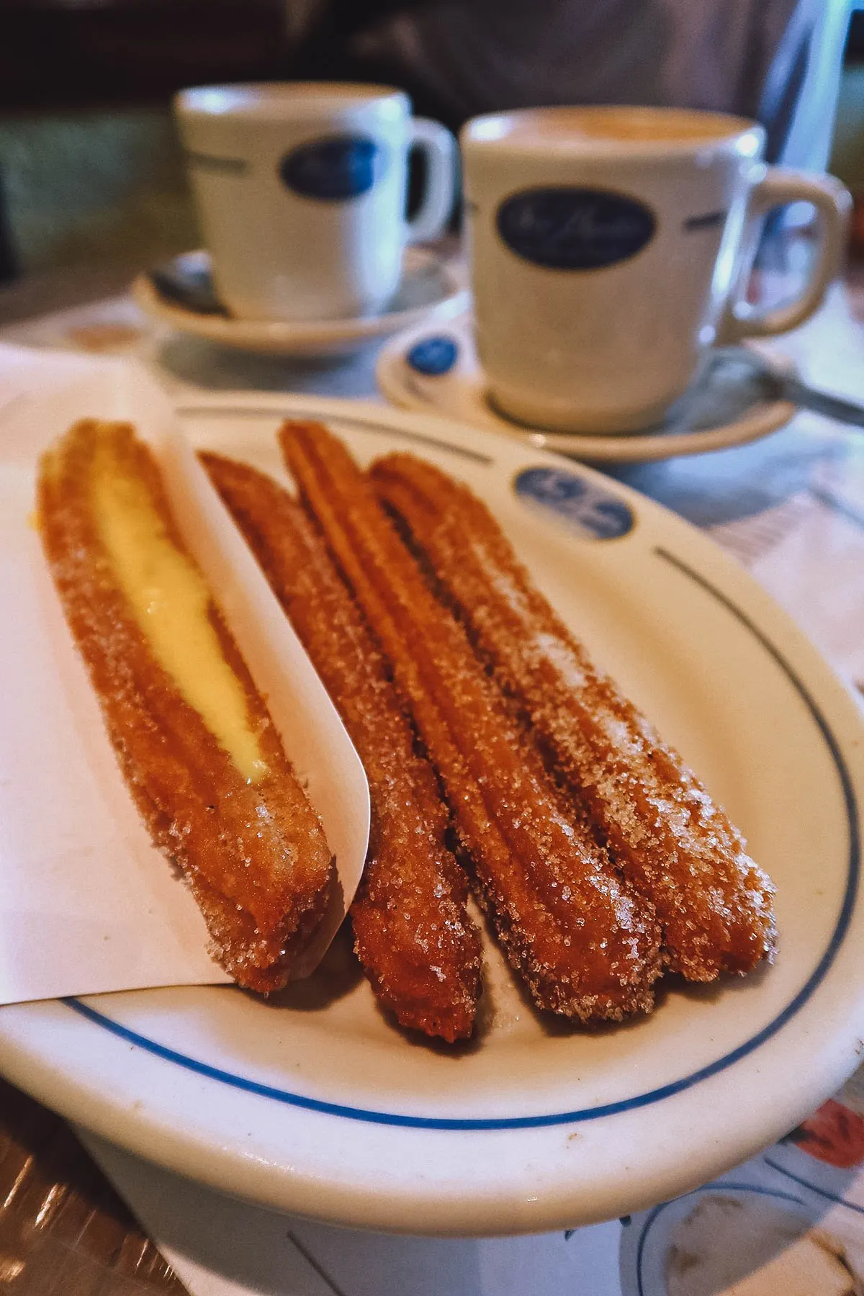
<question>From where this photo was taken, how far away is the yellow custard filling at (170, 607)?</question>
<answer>approximately 22.9 cm</answer>
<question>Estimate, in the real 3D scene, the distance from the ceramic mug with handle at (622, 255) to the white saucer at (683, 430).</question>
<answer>approximately 5.9 cm</answer>
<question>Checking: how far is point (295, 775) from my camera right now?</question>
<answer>approximately 20.0 cm</answer>
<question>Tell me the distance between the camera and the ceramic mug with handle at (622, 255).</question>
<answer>approximately 27.5 cm</answer>
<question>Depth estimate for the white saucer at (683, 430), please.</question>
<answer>approximately 31.2 cm</answer>
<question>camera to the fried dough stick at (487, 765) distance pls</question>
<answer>approximately 19.9 cm</answer>
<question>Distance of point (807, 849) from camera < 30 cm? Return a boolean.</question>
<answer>true</answer>
